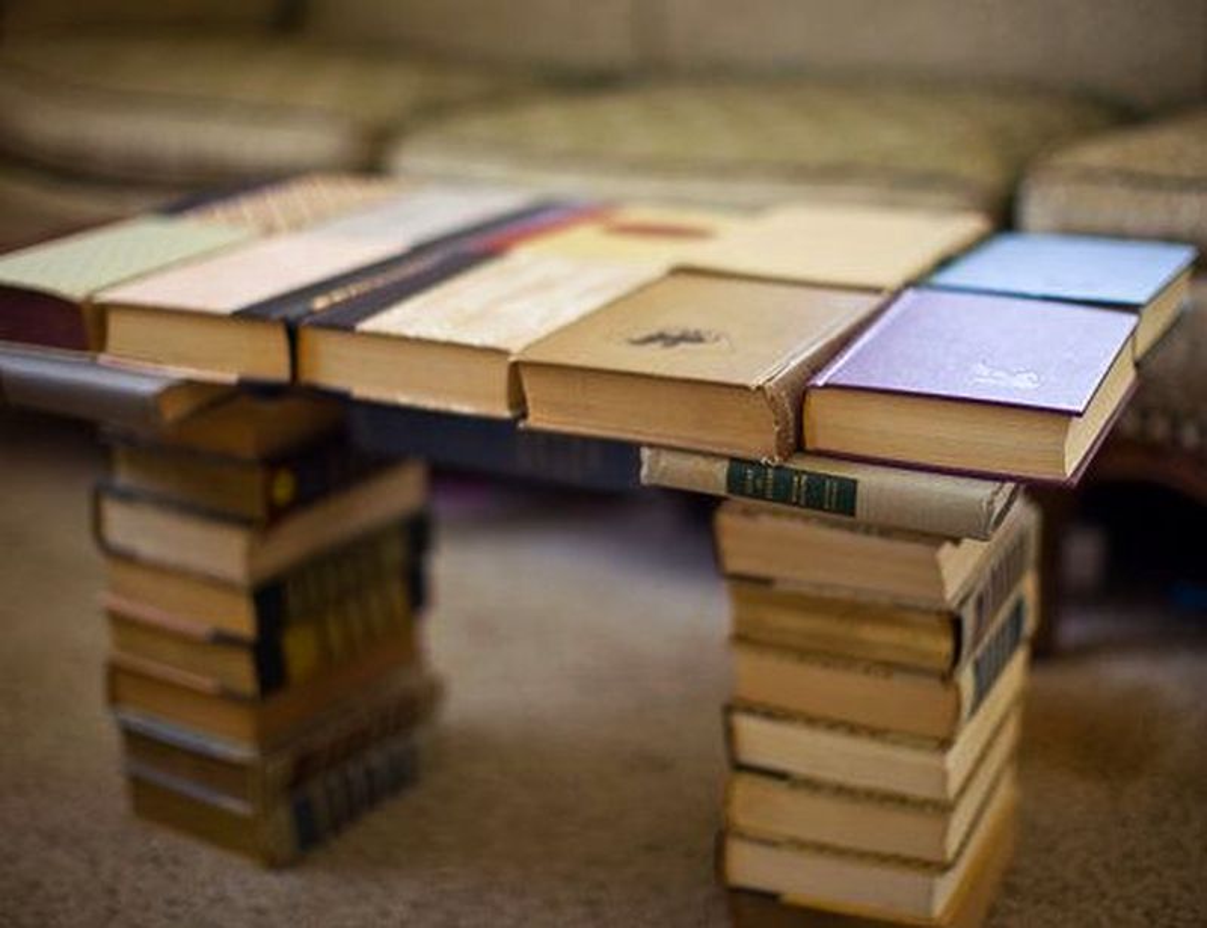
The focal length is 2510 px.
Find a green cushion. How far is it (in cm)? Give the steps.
Pixel: (761, 139)
Edge pixels: (393, 151), (1111, 115)
Apparent size = √((1111 − 393)² + (151 − 115)²) = 719 px
Real size ≈ 58.7 cm
Depth = focal length × real size ÷ apparent size = 2510 × 58.7 ÷ 719 = 204.9 cm
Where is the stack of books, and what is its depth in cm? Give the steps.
Pixel: (263, 622)
Edge pixels: (249, 396), (276, 862)
Apparent size = √((276 − 249)² + (862 − 396)²) = 467 px
Real size ≈ 31.2 cm
Depth = focal length × real size ÷ apparent size = 2510 × 31.2 ÷ 467 = 167.7 cm
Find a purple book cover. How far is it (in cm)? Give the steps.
Pixel: (985, 349)
Edge pixels: (813, 379), (1124, 346)
Apparent size = √((1124 − 813)² + (379 − 346)²) = 313 px
Real size ≈ 17.4 cm
Depth = focal length × real size ÷ apparent size = 2510 × 17.4 ÷ 313 = 139.5 cm
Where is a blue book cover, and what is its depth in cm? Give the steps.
Pixel: (1070, 269)
Edge pixels: (940, 269), (1188, 266)
Apparent size = √((1188 − 940)² + (269 − 266)²) = 248 px
Real size ≈ 15.4 cm
Depth = focal length × real size ÷ apparent size = 2510 × 15.4 ÷ 248 = 155.9 cm
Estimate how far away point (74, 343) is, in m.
1.519
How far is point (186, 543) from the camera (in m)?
1.652
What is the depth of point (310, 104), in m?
2.196
